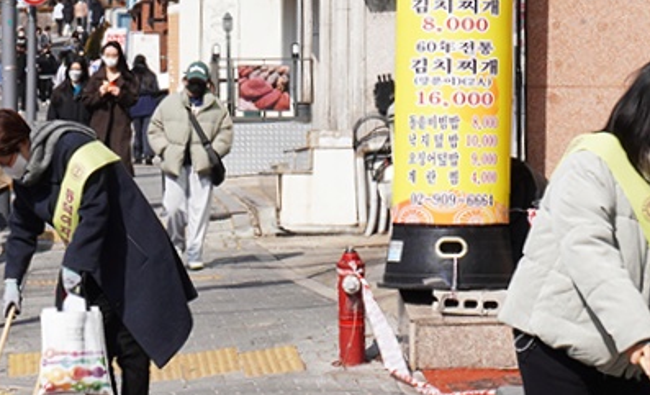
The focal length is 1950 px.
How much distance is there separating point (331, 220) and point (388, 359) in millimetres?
9279

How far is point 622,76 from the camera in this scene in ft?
47.5

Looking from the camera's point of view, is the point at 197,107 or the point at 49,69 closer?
the point at 197,107

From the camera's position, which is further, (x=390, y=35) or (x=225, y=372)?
(x=390, y=35)

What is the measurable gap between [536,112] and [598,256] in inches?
350

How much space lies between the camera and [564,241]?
573cm

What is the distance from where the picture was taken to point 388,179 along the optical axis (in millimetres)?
19648

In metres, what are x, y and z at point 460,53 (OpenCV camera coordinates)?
(0.86, -0.91, 12.42)

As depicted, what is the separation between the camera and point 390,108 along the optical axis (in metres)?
20.3

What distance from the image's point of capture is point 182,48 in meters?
38.4

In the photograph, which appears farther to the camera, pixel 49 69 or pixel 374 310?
pixel 49 69

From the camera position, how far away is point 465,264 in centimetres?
1230

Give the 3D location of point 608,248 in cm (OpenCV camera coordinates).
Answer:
(82, 15, 569)

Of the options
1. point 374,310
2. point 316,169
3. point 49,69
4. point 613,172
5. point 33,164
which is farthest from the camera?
point 49,69

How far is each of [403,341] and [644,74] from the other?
6.65m

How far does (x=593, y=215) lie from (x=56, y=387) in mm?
3437

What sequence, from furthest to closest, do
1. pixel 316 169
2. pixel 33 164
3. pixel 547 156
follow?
pixel 316 169 > pixel 547 156 > pixel 33 164

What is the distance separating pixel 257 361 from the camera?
12.3 m

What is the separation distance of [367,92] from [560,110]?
6.03 metres

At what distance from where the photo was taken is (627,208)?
5.74 metres

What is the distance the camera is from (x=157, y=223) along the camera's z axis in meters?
8.90

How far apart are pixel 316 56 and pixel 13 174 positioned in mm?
19341

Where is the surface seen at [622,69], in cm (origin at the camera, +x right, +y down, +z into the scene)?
(218, -93, 1447)
